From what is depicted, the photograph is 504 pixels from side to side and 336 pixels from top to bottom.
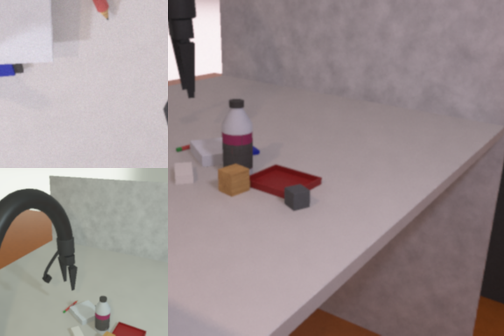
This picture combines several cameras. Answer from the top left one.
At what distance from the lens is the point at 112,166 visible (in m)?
0.545

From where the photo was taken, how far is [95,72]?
0.316m

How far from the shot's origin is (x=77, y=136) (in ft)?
1.432

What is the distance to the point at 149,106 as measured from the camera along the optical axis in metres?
0.383

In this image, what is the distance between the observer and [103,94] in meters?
0.351

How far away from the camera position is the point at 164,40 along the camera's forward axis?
28.6 cm
